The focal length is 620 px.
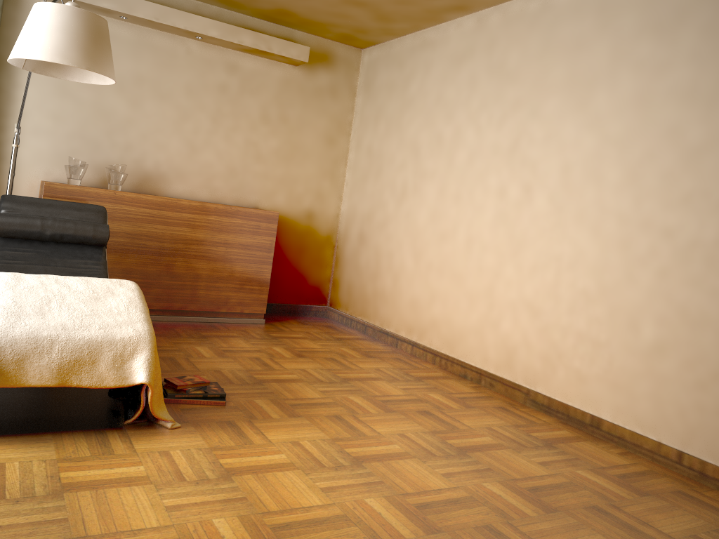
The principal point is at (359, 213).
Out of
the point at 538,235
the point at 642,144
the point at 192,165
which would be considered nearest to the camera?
the point at 642,144

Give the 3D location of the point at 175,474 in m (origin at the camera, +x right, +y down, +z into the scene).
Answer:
(-0.61, 0.87, 2.07)

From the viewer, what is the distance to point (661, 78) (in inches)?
120

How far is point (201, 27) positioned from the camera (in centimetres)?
472

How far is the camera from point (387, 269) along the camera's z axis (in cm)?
492

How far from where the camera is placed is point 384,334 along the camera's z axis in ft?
15.9

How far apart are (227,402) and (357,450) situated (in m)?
0.72

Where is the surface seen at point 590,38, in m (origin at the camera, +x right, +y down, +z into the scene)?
(1.29, -0.98, 3.46)

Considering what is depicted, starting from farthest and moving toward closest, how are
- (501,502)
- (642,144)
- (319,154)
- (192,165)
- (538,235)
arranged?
(319,154), (192,165), (538,235), (642,144), (501,502)

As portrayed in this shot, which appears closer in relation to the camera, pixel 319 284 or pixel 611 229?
pixel 611 229

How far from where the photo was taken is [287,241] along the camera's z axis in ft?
17.9

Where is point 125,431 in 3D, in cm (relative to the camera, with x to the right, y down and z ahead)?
(-90, 84, 238)

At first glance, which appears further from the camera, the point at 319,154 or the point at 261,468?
the point at 319,154

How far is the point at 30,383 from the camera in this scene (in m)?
2.19

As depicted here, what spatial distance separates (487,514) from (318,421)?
937mm

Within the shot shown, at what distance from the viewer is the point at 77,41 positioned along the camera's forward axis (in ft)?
8.78

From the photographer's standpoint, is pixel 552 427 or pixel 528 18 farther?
pixel 528 18

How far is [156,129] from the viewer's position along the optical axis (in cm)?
483

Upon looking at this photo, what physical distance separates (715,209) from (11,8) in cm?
450

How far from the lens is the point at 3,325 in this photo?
222cm

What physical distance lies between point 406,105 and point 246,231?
1.62 meters

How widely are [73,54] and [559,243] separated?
2.62 metres

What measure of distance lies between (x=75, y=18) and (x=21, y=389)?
5.33 ft
